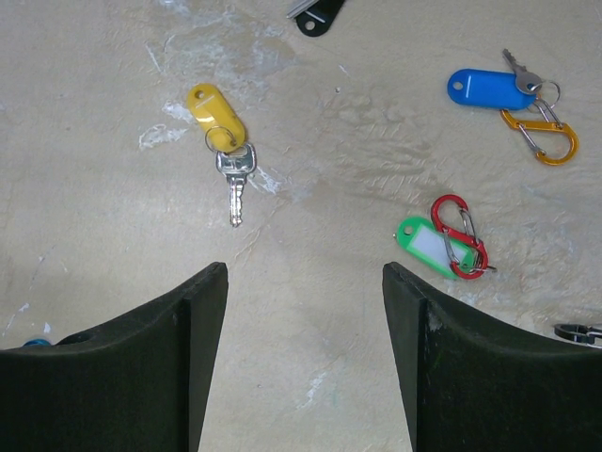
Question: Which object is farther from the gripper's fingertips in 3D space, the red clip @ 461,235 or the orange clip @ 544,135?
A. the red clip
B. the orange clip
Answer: B. the orange clip

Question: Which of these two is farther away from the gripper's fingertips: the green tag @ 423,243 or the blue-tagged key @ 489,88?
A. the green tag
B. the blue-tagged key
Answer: B. the blue-tagged key

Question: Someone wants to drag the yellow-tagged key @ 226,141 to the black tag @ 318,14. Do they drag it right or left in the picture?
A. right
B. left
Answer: A. right

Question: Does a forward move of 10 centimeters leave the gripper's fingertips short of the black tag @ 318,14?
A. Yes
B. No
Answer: A. Yes

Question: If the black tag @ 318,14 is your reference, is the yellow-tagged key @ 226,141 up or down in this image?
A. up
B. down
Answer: B. down

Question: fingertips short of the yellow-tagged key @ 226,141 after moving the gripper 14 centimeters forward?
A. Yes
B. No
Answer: B. No

